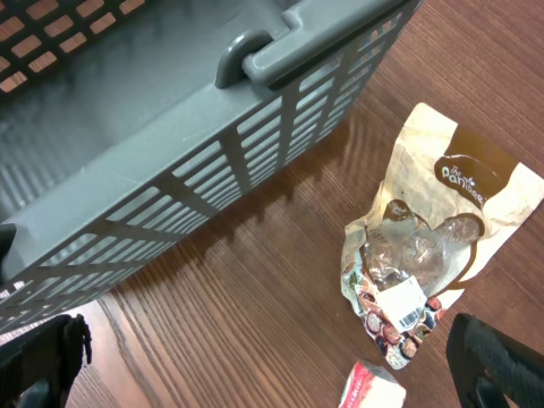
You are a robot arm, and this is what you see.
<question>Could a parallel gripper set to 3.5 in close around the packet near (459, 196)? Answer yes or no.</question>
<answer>No</answer>
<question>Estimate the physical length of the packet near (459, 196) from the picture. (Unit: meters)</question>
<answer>0.20 m</answer>
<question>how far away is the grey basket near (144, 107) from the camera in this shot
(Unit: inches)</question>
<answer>15 in</answer>
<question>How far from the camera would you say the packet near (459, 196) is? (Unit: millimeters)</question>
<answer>332 mm</answer>
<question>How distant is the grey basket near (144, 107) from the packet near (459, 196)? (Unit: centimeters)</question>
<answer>32 cm</answer>
